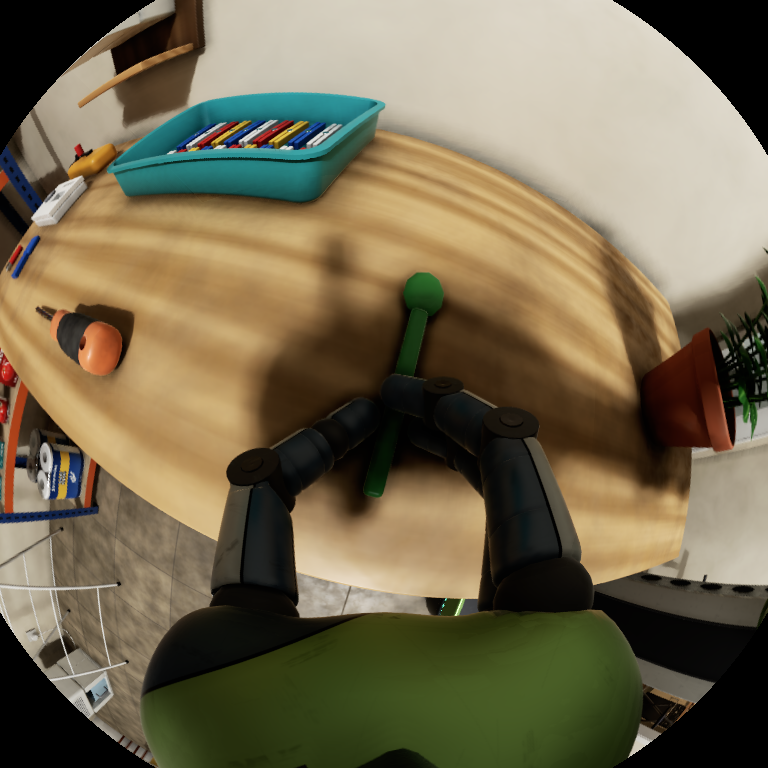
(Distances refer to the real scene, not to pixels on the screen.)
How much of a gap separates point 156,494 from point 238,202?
0.717ft

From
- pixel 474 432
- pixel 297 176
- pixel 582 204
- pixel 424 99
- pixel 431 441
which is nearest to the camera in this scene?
pixel 474 432

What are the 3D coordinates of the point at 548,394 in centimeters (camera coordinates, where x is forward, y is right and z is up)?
(16.0, 11.2, -0.7)

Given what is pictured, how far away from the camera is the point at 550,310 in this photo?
18.3cm

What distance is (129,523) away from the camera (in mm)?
626

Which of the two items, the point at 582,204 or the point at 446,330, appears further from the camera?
the point at 582,204

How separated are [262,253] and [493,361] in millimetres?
166

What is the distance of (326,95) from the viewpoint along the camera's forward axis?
168 mm

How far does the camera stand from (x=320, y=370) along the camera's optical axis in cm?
13.8

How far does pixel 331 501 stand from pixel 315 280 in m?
0.126

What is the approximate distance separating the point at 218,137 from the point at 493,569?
16.65 inches

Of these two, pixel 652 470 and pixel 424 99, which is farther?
pixel 424 99

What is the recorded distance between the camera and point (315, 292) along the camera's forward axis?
0.150 m

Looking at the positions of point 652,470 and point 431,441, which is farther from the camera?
point 652,470

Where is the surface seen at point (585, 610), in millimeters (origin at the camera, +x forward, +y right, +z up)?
(21, 30, -34)

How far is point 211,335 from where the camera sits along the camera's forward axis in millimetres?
132

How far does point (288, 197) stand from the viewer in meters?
0.161

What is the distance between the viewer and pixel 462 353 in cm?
15.6

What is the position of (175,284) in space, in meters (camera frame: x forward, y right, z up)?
(0.136, -0.142, 0.068)

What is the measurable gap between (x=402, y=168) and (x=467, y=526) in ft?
0.986

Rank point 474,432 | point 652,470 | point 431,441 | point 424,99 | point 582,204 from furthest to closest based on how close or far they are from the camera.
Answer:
point 582,204 > point 424,99 > point 652,470 > point 431,441 > point 474,432

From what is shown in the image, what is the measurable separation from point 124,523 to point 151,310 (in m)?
1.193

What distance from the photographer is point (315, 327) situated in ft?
0.474
